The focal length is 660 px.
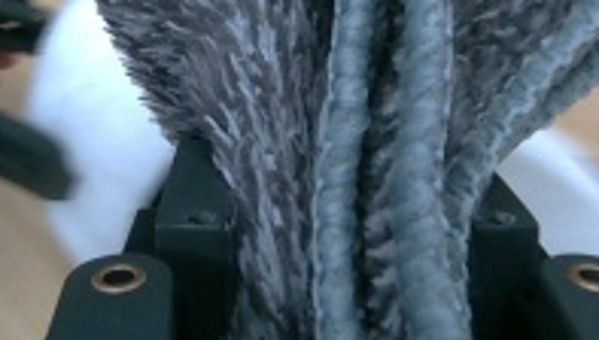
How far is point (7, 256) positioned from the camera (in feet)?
0.974

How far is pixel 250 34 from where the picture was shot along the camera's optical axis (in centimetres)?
8.6

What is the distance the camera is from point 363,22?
0.076 metres

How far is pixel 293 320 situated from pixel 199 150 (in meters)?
0.029

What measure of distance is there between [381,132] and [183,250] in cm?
2.7

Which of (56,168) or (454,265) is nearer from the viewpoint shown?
(454,265)

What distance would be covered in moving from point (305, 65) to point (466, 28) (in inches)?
0.83

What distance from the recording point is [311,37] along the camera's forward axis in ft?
0.274

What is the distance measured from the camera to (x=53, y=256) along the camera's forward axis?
293 mm

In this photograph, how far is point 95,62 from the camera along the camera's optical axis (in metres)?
0.254

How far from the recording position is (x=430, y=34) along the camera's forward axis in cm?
7.3

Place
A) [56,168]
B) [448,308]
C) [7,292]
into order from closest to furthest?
[448,308]
[56,168]
[7,292]

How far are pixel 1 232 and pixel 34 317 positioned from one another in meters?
0.049

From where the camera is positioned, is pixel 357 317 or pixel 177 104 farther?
pixel 177 104

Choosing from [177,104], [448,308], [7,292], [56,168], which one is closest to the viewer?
[448,308]

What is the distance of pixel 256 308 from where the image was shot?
0.258 feet

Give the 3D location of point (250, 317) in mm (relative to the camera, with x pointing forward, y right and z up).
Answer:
(79, -6, -17)

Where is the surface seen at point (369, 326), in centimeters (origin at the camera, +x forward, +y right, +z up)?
(7.0, 0.7, -1.6)

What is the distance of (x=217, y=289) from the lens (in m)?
0.079

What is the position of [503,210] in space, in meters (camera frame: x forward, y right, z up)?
(0.080, 0.024, -0.005)
